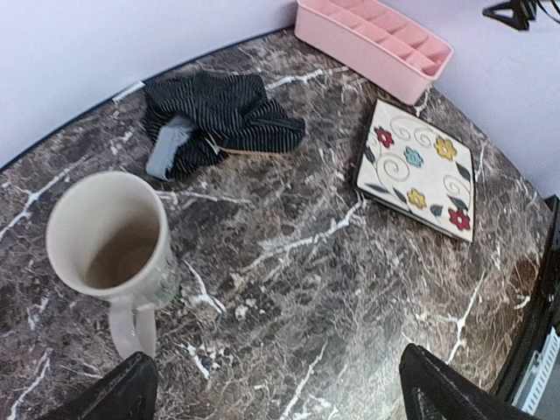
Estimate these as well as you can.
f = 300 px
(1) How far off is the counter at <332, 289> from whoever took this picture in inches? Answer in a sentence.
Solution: The range from the camera to the counter at <332, 289> is 13.0 inches.
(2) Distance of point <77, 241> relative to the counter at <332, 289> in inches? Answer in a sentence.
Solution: The Euclidean distance from the counter at <332, 289> to point <77, 241> measures 10.5 inches.
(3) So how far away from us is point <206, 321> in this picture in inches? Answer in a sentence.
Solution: Point <206, 321> lies at roughly 11.6 inches from the camera.
